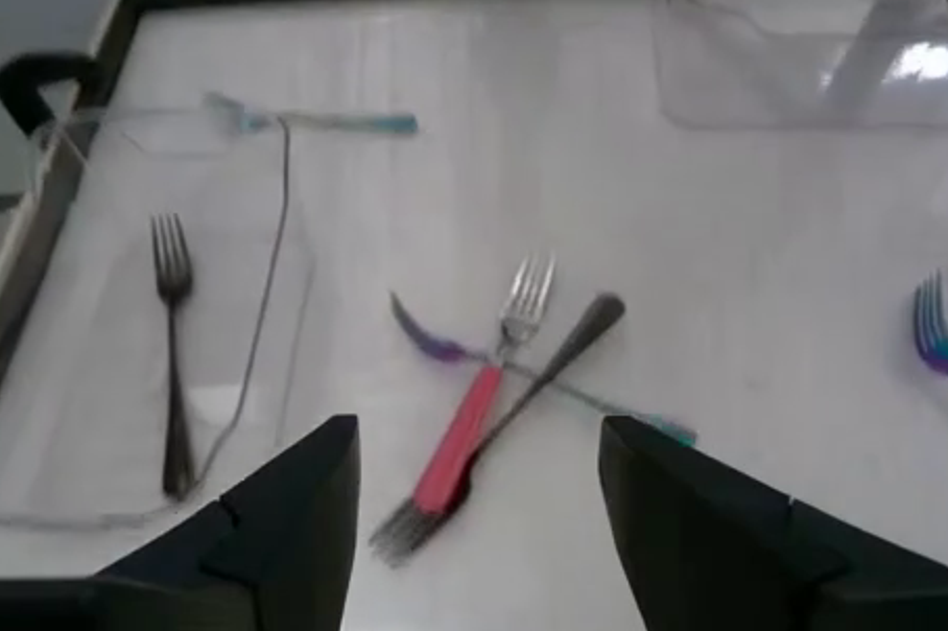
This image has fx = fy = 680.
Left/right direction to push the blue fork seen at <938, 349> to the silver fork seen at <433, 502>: left.
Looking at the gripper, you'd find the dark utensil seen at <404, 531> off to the left in this shot.
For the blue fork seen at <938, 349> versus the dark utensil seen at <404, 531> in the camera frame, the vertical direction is up.
